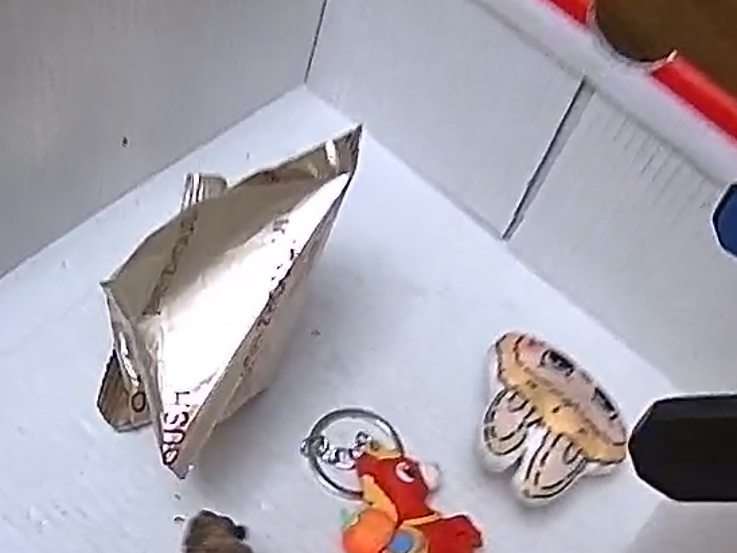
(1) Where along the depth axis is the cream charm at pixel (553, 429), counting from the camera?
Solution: Its depth is about 28.3 cm.
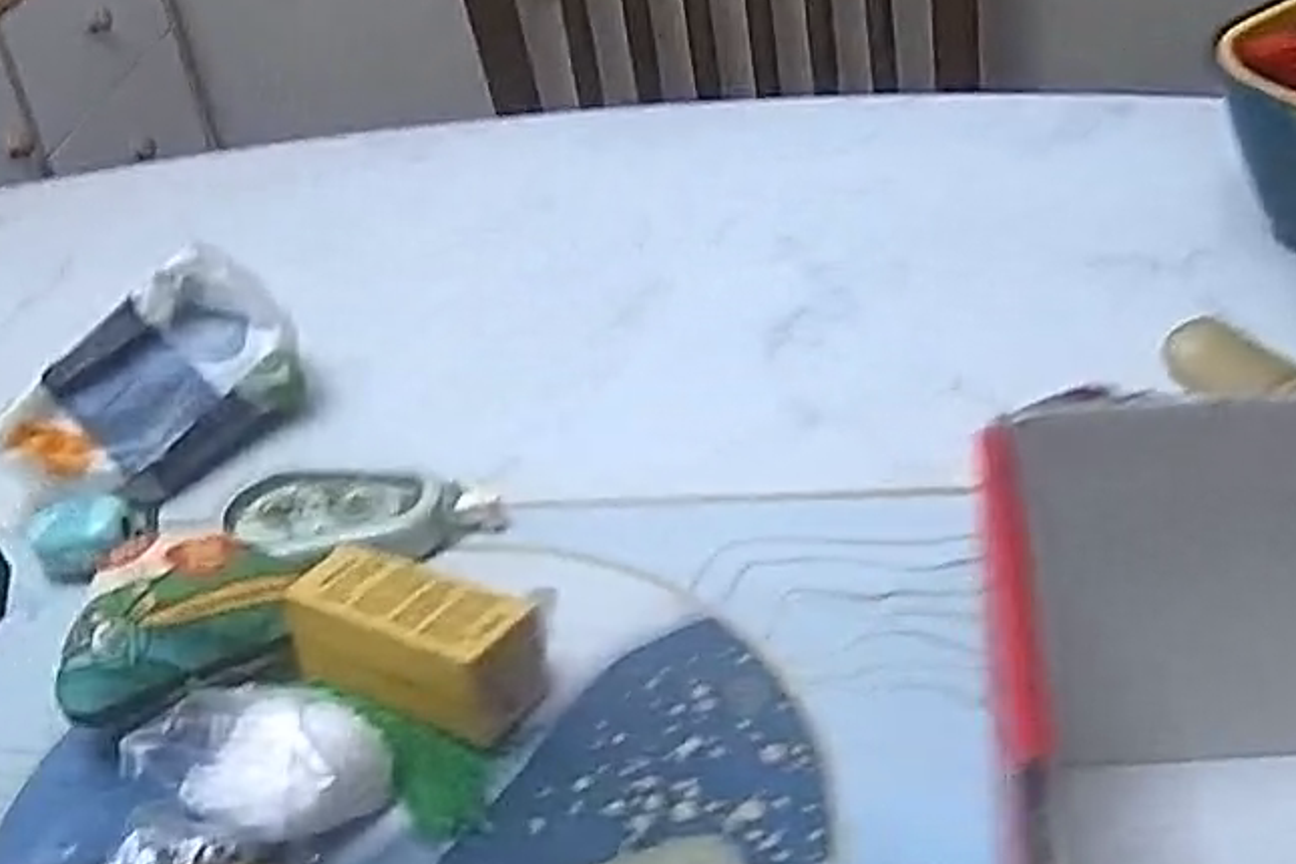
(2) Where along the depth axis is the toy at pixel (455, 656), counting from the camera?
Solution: Its depth is about 39.0 cm.
